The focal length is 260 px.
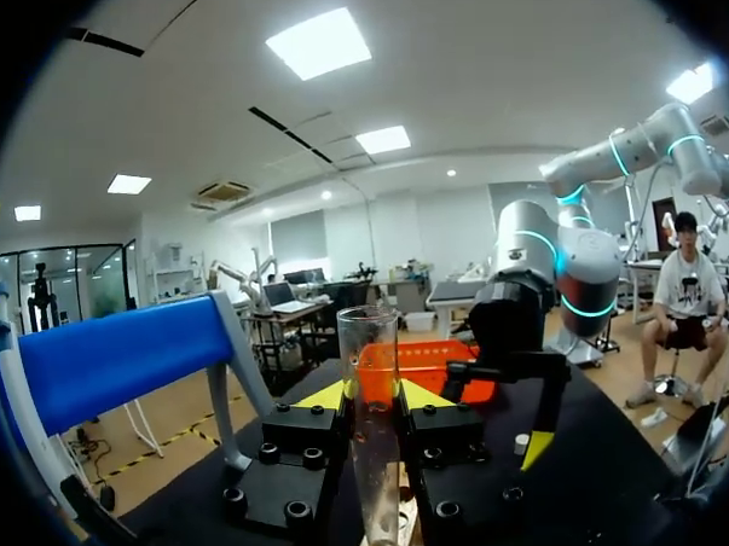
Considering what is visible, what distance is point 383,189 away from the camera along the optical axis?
4.801 meters

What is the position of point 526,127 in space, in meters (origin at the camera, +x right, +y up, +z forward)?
(2.065, 1.930, 2.444)

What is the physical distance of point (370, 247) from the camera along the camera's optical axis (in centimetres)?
540.8

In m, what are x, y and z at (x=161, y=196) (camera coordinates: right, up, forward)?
(-3.218, 1.267, 2.997)

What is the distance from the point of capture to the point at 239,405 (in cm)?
183.3

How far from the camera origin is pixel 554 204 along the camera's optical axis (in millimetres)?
4259

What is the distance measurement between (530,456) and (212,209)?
199.39 inches

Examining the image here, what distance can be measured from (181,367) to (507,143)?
411.6 cm

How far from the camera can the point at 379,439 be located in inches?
3.77

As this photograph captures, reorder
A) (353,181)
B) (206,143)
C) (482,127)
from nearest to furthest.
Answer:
(206,143) → (482,127) → (353,181)

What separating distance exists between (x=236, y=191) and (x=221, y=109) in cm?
219.6

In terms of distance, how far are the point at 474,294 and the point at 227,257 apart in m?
5.011

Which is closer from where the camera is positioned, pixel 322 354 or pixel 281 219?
pixel 322 354

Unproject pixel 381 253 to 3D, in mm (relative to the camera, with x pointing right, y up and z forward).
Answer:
(352, 415, 5340)

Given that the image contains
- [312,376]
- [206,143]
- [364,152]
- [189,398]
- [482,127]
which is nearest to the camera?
[312,376]

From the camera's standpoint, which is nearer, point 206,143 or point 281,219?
point 206,143

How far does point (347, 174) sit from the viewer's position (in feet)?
12.638

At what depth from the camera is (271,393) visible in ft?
6.636

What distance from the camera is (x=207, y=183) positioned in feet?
10.398

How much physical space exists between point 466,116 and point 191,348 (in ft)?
10.399

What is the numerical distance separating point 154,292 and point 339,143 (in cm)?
377.8

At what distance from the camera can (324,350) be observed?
1688mm

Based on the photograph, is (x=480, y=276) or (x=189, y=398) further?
(x=480, y=276)
